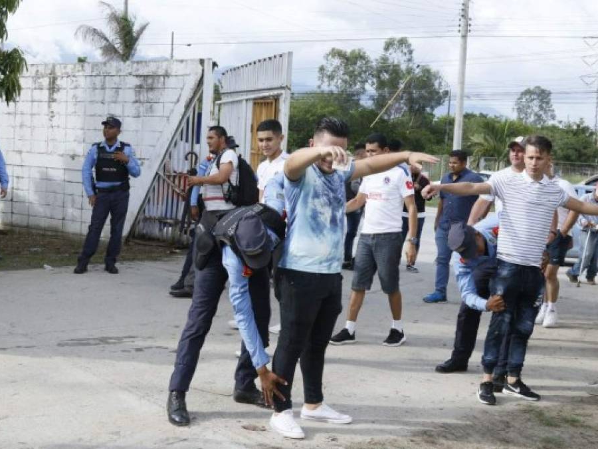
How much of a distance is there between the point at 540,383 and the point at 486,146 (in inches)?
1565

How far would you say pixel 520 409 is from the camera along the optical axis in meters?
5.98

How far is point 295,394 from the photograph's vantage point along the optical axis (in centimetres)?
591

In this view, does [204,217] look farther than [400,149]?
No

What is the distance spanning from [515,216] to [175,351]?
290 centimetres

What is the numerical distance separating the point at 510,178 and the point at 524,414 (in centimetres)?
165

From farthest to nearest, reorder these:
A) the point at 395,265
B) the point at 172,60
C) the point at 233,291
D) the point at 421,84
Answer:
1. the point at 421,84
2. the point at 172,60
3. the point at 395,265
4. the point at 233,291

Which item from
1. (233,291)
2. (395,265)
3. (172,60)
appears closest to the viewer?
(233,291)

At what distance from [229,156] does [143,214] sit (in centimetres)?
576

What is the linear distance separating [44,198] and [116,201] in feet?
14.7

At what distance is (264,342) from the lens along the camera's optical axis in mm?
5498

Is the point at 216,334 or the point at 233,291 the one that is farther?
the point at 216,334

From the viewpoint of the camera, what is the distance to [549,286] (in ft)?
30.0

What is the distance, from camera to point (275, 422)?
507 centimetres

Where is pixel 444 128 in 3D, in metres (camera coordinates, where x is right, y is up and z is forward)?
(11.42, 7.55, 66.93)

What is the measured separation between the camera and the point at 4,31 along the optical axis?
1120 centimetres

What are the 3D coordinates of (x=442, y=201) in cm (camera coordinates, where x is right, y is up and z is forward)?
(172, 27, 1024)

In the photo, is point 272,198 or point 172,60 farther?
point 172,60

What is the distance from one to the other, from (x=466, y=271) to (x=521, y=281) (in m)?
0.48

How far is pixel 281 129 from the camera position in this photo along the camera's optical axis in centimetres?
701

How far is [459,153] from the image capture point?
9745 millimetres

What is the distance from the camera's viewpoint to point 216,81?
45.9 feet

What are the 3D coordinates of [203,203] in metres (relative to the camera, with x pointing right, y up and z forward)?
(-0.96, 0.21, 8.57)
